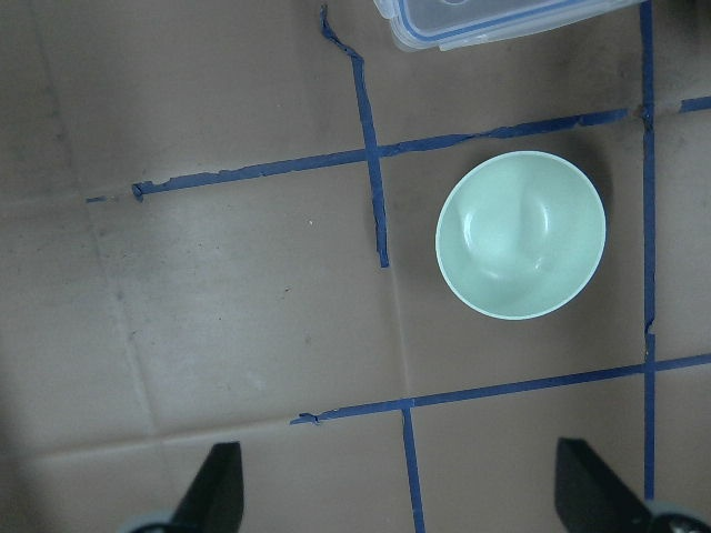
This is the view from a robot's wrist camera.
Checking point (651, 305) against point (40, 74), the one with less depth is point (40, 74).
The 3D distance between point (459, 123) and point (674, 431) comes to 0.37 m.
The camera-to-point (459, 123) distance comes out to 0.43 m.
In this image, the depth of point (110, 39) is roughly 0.41 m.
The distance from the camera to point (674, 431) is 0.51 m.
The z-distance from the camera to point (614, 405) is 0.50 m.
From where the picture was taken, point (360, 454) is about 0.51 m away.
